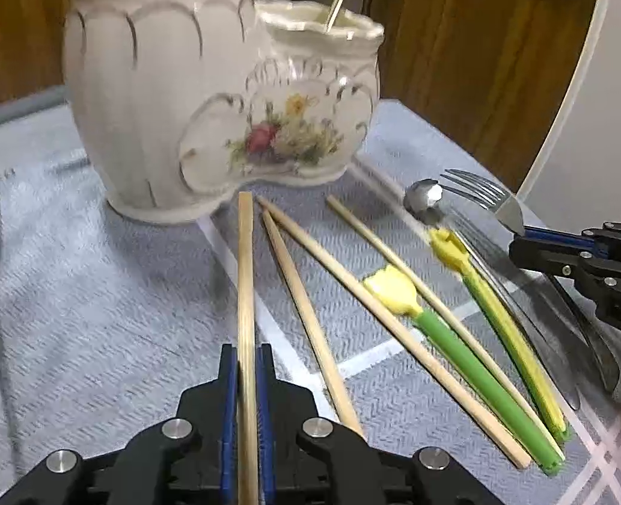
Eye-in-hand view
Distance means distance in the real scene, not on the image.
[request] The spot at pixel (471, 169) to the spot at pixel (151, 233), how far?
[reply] Somewhere around 25 centimeters.
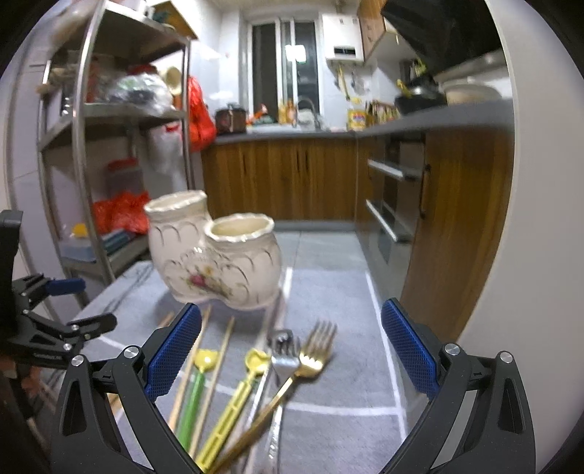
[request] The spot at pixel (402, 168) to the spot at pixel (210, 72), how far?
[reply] Somewhere around 189 centimeters.
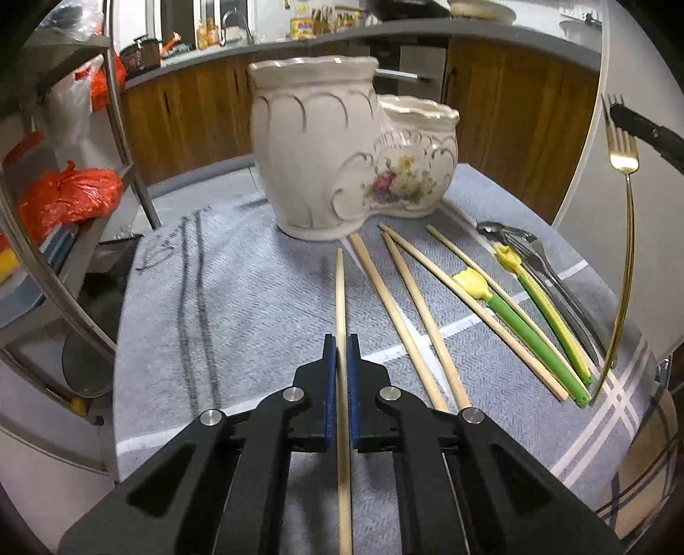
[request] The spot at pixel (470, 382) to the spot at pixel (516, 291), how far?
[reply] Somewhere around 9 centimeters.
